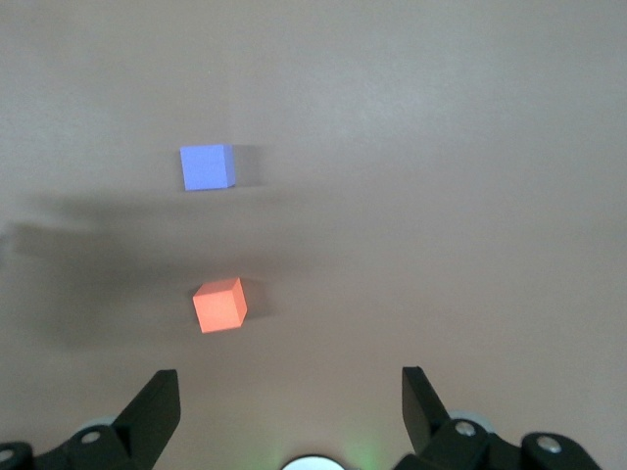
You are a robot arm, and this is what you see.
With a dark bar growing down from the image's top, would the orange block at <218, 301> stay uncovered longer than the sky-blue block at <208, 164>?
yes
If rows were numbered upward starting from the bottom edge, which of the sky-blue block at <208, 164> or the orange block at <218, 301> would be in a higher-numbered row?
the sky-blue block
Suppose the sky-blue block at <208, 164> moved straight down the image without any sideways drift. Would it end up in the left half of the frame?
yes
